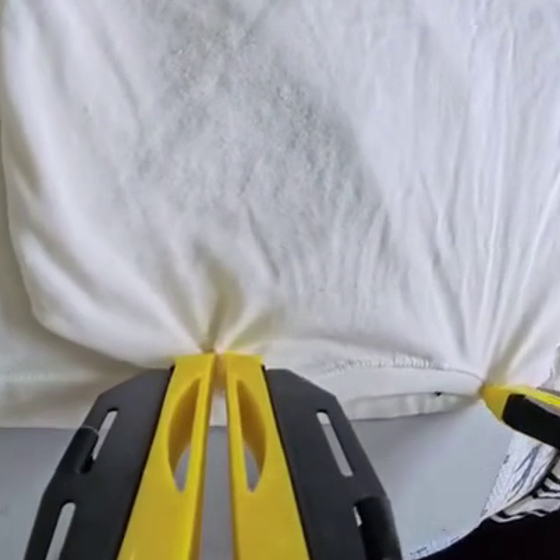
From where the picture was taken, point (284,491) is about 0.073m away.
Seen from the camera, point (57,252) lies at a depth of 0.114m.
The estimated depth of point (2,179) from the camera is 0.110m.
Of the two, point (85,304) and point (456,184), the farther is point (456,184).
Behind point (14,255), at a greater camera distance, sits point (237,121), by 0.024m.
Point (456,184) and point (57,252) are 0.180m apart.
